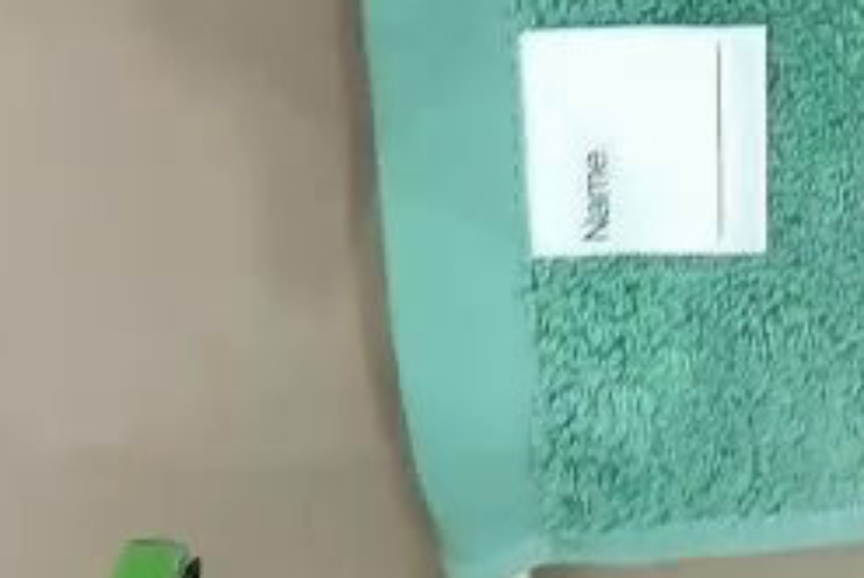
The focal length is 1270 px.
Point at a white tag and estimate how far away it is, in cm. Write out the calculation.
Pixel: (648, 138)
Opposite edges: (525, 144), (763, 138)
Apparent span = √((763 − 525)² + (144 − 138)²) = 238 px
Real span ≈ 3.1 cm
Distance = focal length × real span / apparent span = 1270 × 3.1 / 238 = 16.5 cm
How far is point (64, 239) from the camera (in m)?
0.166
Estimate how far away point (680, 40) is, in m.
0.157
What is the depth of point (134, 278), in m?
0.169
